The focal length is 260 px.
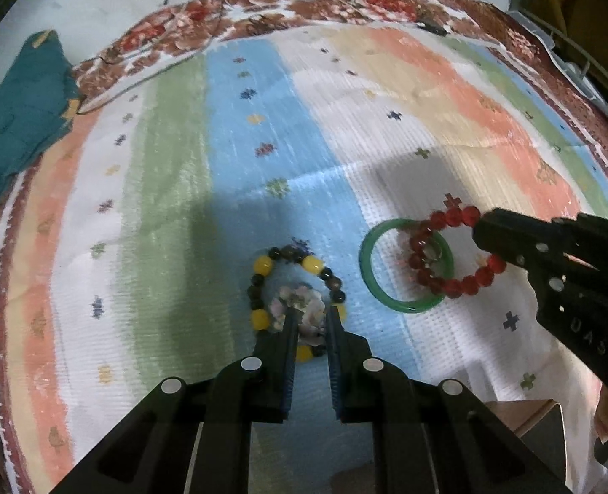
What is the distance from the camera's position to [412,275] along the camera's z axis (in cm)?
17.8

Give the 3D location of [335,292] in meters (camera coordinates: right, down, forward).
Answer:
(0.022, 0.031, 0.177)

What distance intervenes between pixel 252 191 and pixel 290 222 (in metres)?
0.047

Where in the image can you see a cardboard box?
(526,421)

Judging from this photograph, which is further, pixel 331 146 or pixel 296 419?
pixel 331 146

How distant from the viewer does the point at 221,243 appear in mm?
198

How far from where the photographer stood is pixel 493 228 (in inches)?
4.35

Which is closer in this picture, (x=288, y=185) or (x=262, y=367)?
(x=262, y=367)

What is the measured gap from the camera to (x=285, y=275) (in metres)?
0.186

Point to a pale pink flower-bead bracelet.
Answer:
(306, 304)

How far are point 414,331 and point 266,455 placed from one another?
0.435ft

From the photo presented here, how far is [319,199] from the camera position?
0.209 meters

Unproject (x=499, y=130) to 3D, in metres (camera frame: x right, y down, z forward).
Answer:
(0.260, -0.159, 0.246)

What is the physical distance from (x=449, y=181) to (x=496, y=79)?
0.398m

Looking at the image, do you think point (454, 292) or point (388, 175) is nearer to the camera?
point (454, 292)

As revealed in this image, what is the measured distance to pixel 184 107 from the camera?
284mm

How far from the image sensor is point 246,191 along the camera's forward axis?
218mm

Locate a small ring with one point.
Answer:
[433,251]

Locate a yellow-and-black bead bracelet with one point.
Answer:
(264, 266)

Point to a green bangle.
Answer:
(373, 287)

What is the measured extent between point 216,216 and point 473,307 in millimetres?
220

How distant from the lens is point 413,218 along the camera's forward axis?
19.6 cm
